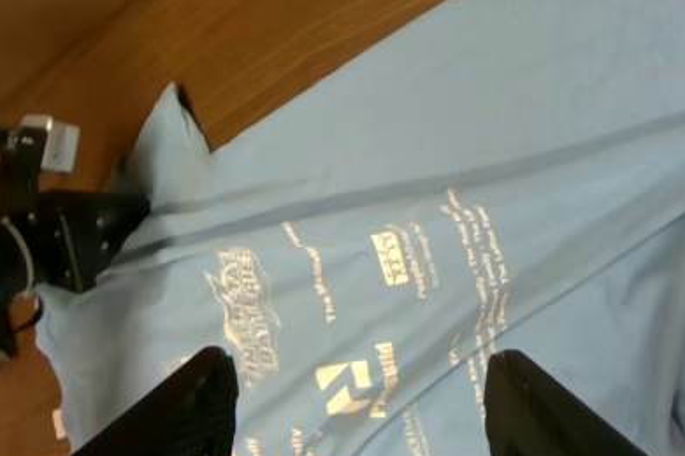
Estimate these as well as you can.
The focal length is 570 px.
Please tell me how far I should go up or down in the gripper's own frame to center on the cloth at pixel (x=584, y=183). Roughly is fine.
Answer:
You'd move 3 in down.
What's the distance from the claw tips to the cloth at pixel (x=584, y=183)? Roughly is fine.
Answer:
11 in from the fingertips.
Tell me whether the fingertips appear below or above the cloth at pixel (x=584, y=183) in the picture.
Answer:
The fingertips appear below the cloth at pixel (x=584, y=183) in the picture.
